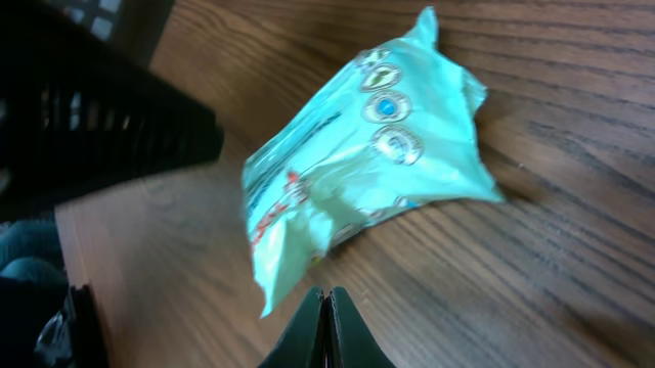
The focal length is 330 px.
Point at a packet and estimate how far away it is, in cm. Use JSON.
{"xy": [372, 154], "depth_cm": 9.7}
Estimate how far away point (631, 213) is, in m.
0.10
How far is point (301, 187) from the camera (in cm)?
11.1
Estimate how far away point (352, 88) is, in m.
0.12
